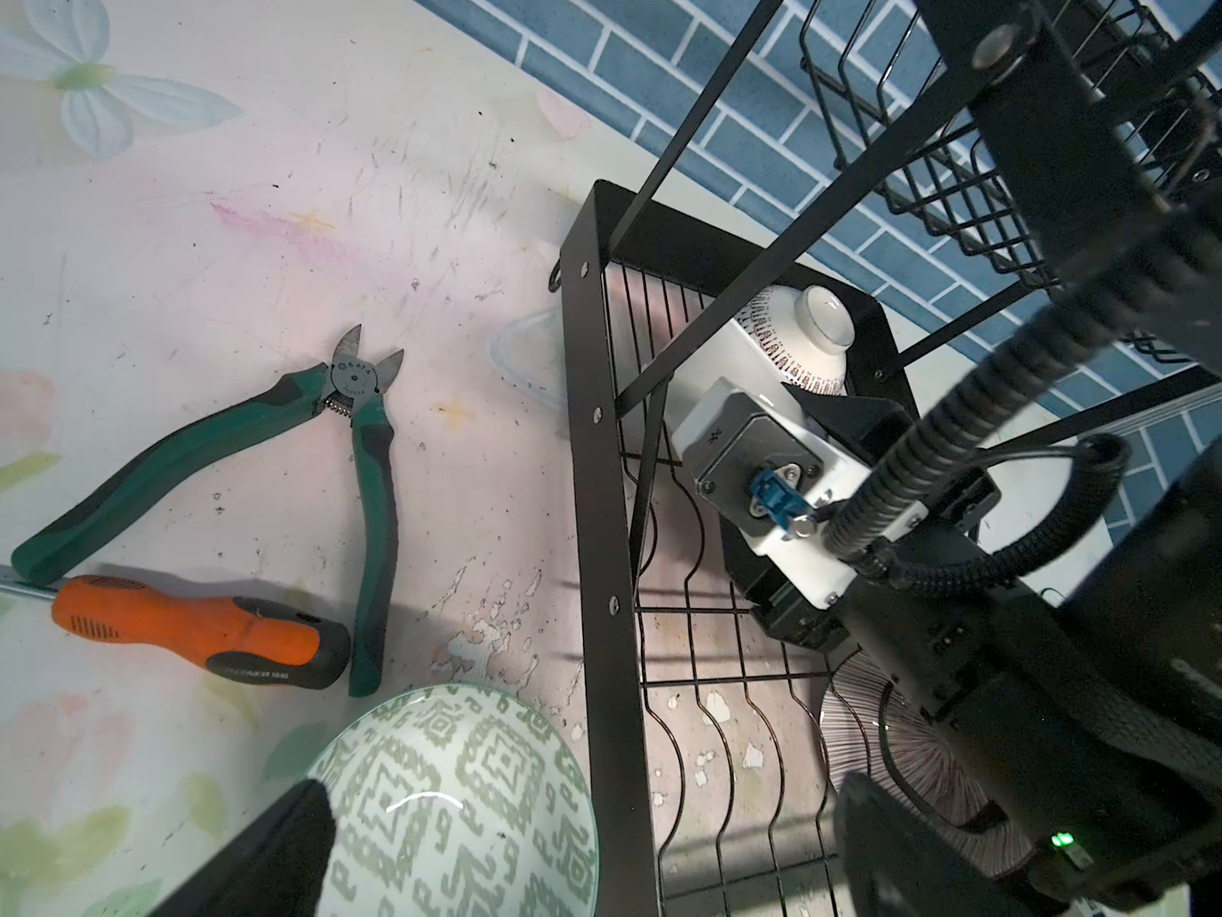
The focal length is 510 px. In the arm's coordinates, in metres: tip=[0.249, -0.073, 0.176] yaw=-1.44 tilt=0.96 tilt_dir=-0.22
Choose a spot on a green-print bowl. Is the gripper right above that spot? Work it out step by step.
Green-print bowl: at (452, 775)
Spot straight below the gripper: (408, 769)
Error right in the image ~ 0.019 m
Error up in the image ~ -0.002 m
Image right, in the arm's axes = (cos(yaw), sin(yaw)) = (cos(-1.44), sin(-1.44)) = (0.130, -0.991)
Image up, in the arm's axes = (-sin(yaw), cos(yaw)) = (0.991, 0.130)
Move = error right * image right + error up * image up = 0.019 * (0.130, -0.991) + (-0.002) * (0.991, 0.130) = (0.000, -0.019) m
Target = tip + move = (0.249, -0.073) + (0.000, -0.019) = (0.249, -0.092) m
Distance to move = sqrt(0.000**2 + (-0.019)**2) = 0.019 m
Lined up (within 0.02 m)? 0.019 < 0.02, so yes
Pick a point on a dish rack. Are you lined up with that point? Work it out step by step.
Dish rack: at (706, 753)
Spot straight below the gripper: (408, 769)
Error right in the image ~ 0.169 m
Error up in the image ~ 0.003 m
Image right, in the arm's axes = (cos(yaw), sin(yaw)) = (cos(-1.44), sin(-1.44)) = (0.130, -0.991)
Image up, in the arm's axes = (-sin(yaw), cos(yaw)) = (0.991, 0.130)
Move = error right * image right + error up * image up = 0.169 * (0.130, -0.991) + 0.003 * (0.991, 0.130) = (0.025, -0.167) m
Target = tip + move = (0.249, -0.073) + (0.025, -0.167) = (0.274, -0.240) m
Distance to move = sqrt(0.025**2 + (-0.167)**2) = 0.169 m
Lined up (within 0.02 m)? 0.169 >= 0.02, so no
